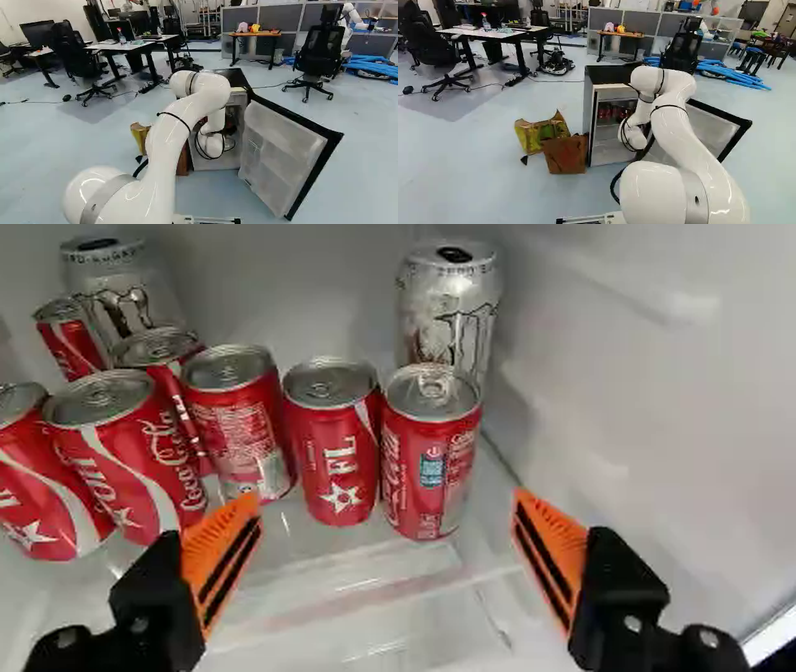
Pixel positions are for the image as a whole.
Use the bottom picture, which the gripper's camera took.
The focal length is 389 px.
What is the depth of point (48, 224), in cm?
29.9
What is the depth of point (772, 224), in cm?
11.6
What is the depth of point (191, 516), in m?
0.255
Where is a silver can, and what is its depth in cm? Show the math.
Location: (447, 314)
Edge pixels: (397, 300), (495, 315)
Apparent size = √((495 - 397)² + (315 - 300)²) = 99 px
Physical size ≈ 6.0 cm
Distance = focal length · physical size / apparent size = 389 · 6.0 / 99 = 23.6 cm
